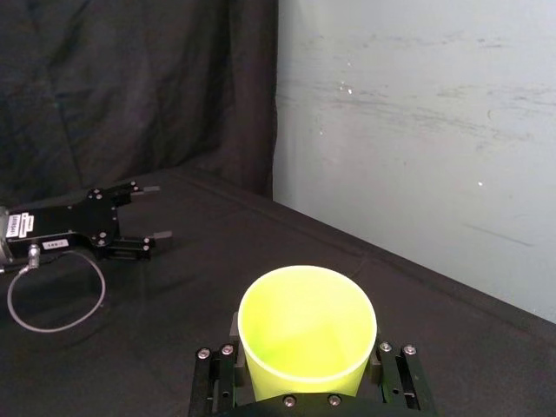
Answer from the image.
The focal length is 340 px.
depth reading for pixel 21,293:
44.0cm
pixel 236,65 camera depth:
83.3cm
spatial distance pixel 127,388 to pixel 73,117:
60.3cm
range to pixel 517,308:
40.2cm
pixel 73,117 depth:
70.3cm
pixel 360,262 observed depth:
49.0cm
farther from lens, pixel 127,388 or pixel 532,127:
pixel 532,127
